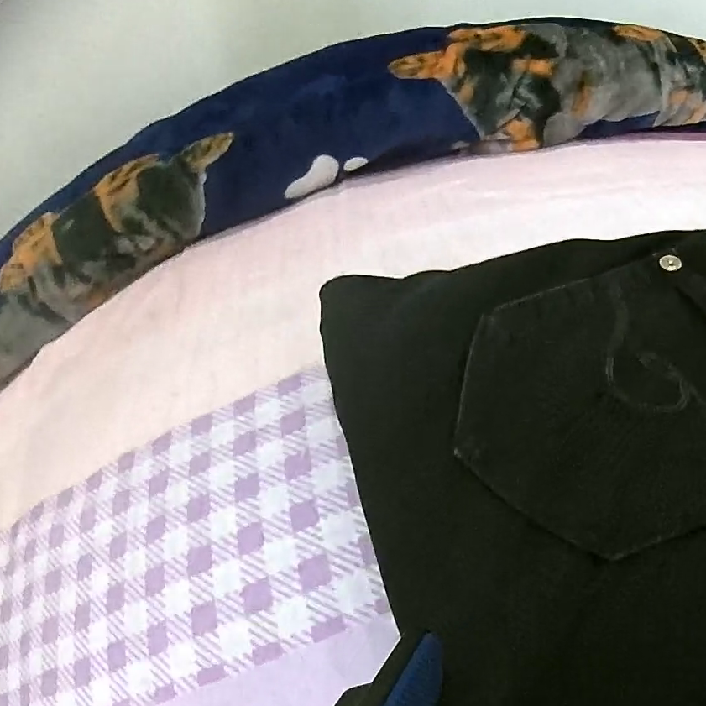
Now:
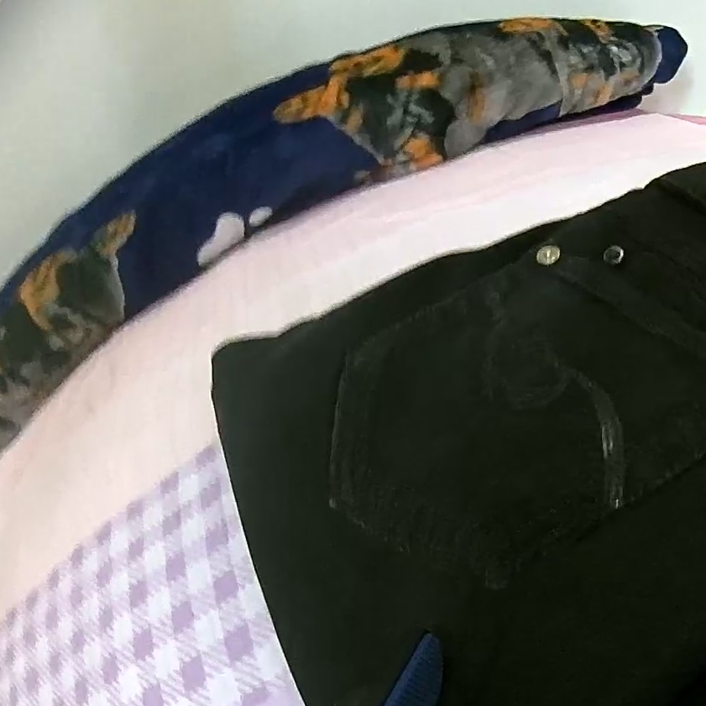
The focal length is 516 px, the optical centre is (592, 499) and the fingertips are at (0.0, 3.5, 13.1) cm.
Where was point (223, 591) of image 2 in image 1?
[301, 519]
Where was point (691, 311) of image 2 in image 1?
out of view
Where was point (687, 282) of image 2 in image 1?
out of view
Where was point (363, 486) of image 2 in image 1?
[486, 444]
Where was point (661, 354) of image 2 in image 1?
out of view
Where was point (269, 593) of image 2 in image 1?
[373, 525]
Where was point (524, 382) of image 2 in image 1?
[644, 384]
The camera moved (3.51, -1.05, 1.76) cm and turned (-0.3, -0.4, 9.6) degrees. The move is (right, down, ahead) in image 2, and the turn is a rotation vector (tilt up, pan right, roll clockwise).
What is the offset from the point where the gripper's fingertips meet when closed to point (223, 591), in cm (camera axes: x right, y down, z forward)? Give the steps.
Match in image 1: (301, 519)
Lens distortion: too large to triangulate
Depth by eye ≈ 16.1 cm
Right of the camera ≈ -14.3 cm
Down from the camera ≈ 3.6 cm
From the fingertips = (right, down, depth) - fingertips = (-14.3, 3.6, 16.1) - (0.0, 3.5, 13.1) = (-14.3, 0.1, 3.0) cm
Between the fingers? no
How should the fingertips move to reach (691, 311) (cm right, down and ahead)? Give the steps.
Match in image 1: out of view, so can't triangulate
Depth by eye ≈ 15.1 cm
Right of the camera ≈ 3.1 cm
Down from the camera ≈ -5.9 cm
From the fingertips = (right, down, depth) - fingertips = (3.1, -5.9, 15.1) - (0.0, 3.5, 13.1) = (3.1, -9.4, 2.0) cm
Between the fingers? no
